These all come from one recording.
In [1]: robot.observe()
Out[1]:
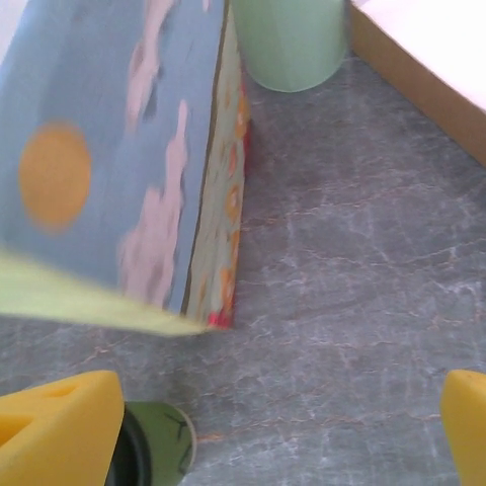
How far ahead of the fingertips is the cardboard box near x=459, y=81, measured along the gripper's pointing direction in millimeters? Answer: 257 mm.
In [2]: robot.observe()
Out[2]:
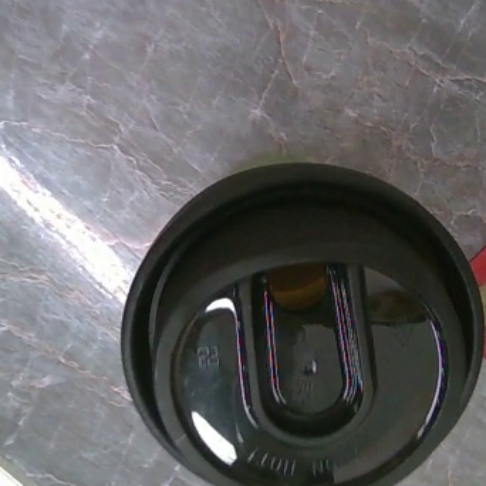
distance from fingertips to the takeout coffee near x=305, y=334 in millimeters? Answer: 36 mm.
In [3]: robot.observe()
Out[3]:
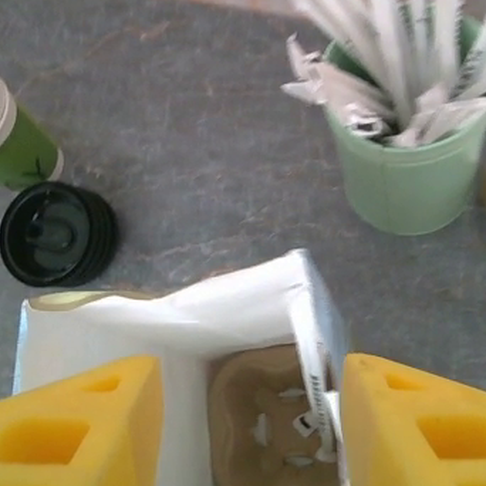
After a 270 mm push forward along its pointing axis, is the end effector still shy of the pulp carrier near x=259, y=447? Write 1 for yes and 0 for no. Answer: 0
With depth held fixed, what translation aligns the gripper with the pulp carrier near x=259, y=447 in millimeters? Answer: Right by 6 mm, down by 286 mm.
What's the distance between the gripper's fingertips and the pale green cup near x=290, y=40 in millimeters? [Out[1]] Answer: 315 mm.
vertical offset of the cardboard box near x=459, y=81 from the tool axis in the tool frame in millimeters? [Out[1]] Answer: Up by 50 mm.
